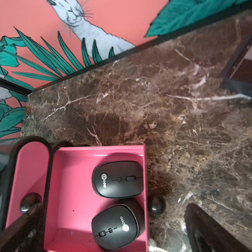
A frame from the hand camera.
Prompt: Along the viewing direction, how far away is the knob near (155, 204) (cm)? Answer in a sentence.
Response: The knob near (155, 204) sits about 21.3cm away.

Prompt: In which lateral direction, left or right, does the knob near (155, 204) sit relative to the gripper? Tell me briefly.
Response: Right, that's it.

